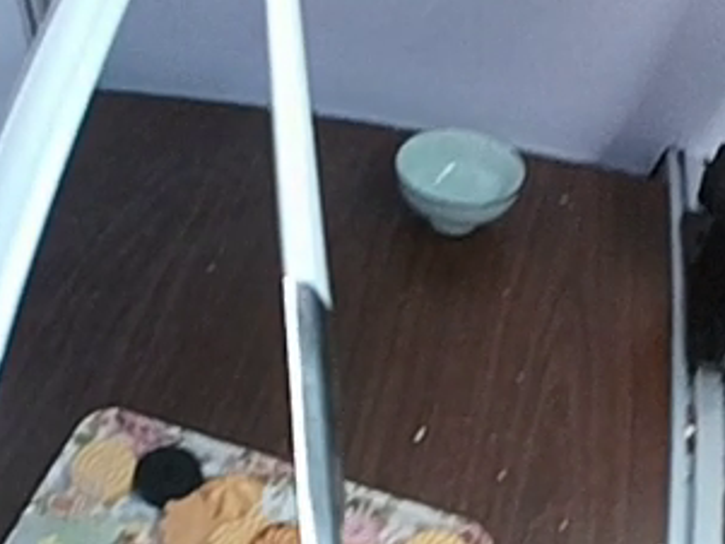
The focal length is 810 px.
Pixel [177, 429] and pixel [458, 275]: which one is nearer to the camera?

When pixel [177, 429] and pixel [458, 275] are compared by distance to the camera, the closer is pixel [177, 429].

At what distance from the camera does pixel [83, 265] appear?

Relative to the camera, pixel [83, 265] sits at a depth of 0.675 metres.

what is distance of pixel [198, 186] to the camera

The distance between the camera and pixel [198, 186] comes out to 0.757 metres.

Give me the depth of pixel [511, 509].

The estimated depth of pixel [511, 509] from the camera is 0.517 metres.

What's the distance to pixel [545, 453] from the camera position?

The distance between the lens and pixel [545, 453] is 0.551 metres.

